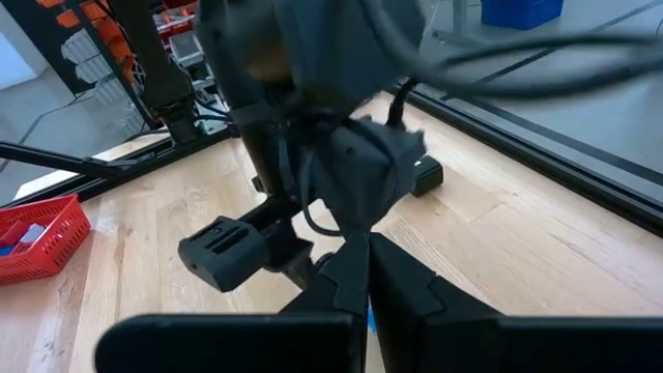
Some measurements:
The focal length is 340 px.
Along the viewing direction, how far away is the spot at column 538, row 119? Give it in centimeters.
~183 cm

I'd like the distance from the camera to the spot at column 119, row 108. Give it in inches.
~102 in

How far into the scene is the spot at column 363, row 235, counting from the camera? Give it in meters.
~0.10 m

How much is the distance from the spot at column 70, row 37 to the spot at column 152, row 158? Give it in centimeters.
~233 cm

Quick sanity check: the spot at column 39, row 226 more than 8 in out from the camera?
yes

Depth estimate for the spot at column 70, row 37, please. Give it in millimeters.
~2203 mm

